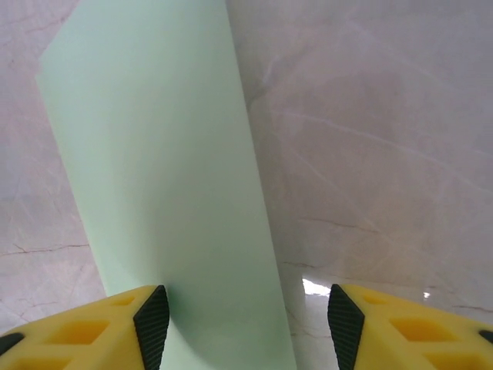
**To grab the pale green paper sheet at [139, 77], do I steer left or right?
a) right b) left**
b

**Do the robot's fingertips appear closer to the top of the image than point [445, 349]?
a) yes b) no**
a

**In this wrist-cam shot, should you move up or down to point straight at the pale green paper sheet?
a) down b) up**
b

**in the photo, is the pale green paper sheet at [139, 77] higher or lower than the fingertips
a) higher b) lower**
a

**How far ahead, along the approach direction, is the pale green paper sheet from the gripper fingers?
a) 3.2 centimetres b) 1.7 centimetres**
a

